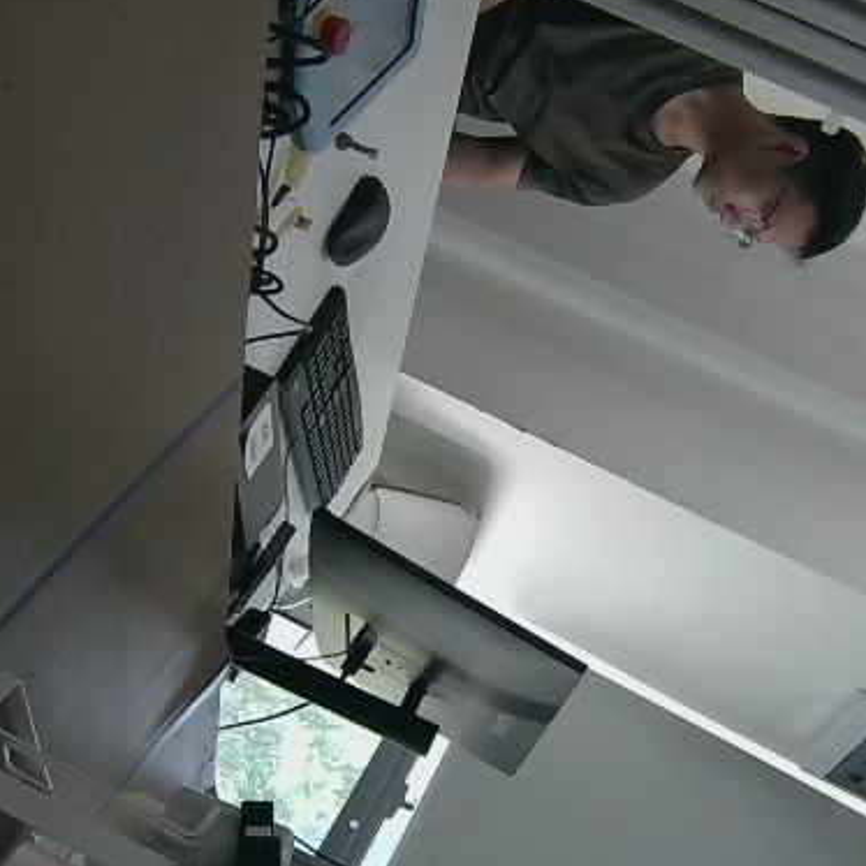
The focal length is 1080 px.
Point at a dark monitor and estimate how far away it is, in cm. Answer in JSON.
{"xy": [450, 661], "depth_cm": 118.5}
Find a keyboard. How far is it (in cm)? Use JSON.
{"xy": [318, 376], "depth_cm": 127.9}
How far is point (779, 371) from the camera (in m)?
2.516
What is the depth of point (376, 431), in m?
1.753
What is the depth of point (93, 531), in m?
0.710
